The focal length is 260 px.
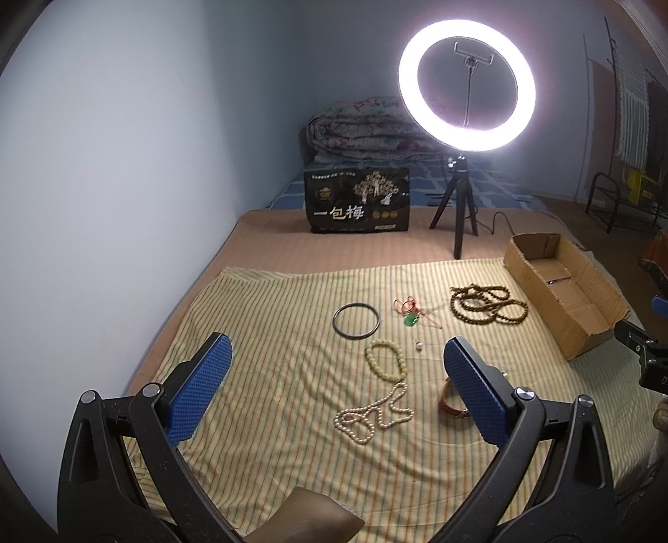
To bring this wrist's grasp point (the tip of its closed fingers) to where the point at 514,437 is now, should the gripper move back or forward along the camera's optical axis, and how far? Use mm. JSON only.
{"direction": "back", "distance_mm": 87}

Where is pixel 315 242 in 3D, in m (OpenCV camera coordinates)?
(-0.044, -0.047, 0.572)

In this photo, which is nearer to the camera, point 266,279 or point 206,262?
point 266,279

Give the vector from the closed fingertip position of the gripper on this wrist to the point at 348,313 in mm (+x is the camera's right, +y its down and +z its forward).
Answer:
(22, 42, 260)

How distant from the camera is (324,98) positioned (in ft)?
4.474

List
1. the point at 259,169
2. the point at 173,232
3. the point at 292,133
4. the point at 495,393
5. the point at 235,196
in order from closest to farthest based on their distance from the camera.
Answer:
the point at 495,393 → the point at 173,232 → the point at 235,196 → the point at 259,169 → the point at 292,133

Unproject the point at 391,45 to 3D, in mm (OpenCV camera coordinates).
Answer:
(345, -1322, 1111)

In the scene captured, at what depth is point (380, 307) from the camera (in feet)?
1.293

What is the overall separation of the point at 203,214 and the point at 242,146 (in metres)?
0.273

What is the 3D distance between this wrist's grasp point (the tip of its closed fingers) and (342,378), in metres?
0.200

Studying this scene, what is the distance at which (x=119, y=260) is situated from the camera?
1.005ft

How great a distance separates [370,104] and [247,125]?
2.100 ft

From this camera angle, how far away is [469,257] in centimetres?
47.9

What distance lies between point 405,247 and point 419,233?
0.243ft

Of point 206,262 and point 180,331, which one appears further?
point 206,262

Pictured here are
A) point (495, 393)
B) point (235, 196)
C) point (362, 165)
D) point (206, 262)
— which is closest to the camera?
point (495, 393)

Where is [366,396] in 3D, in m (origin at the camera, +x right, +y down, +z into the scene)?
(0.038, 0.158, 0.277)

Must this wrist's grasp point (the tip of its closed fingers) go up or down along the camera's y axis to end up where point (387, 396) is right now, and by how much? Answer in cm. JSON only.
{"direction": "down", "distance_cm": 12.1}

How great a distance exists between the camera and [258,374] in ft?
1.022

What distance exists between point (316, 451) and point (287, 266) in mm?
351

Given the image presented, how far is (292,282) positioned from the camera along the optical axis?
1.513ft

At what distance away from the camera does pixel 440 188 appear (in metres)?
0.838

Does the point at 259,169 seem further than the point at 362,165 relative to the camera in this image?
No

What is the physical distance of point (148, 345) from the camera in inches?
14.06

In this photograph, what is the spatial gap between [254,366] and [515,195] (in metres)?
0.978

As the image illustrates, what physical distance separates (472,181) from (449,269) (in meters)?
0.646

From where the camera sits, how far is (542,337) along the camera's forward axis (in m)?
0.288
